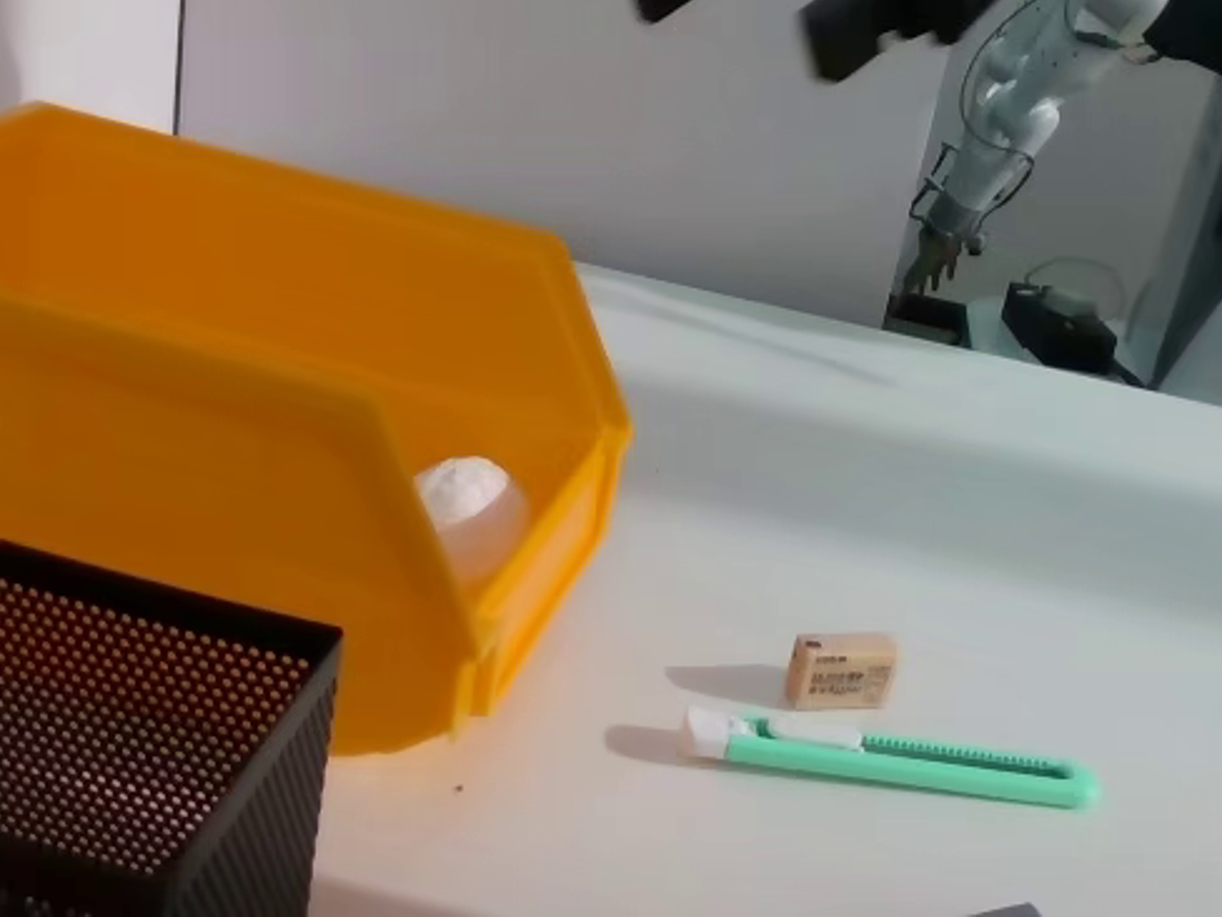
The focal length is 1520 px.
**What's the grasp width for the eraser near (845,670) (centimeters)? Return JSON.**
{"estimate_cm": 2.5}

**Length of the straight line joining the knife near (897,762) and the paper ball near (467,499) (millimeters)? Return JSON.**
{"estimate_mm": 151}

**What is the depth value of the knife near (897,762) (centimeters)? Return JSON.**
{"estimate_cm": 44.9}

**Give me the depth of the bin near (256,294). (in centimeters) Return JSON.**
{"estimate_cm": 50.5}

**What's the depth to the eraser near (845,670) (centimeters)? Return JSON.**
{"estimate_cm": 47.7}

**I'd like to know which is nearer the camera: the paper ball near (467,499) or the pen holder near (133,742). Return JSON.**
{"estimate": "pen holder"}

